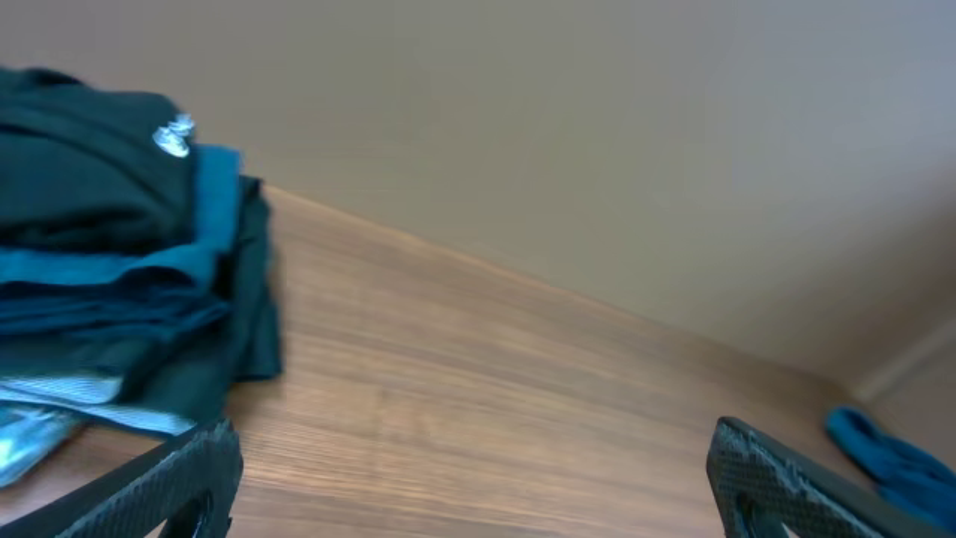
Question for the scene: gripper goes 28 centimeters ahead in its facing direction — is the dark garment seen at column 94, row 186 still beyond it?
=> Nope.
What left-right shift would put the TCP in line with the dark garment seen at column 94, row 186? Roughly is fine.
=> Left 21 centimeters.
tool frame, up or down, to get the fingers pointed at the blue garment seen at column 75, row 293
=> Down.
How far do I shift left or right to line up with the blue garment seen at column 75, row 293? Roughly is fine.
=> Left 20 centimeters.
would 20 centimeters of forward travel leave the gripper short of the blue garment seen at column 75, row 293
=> Nope.
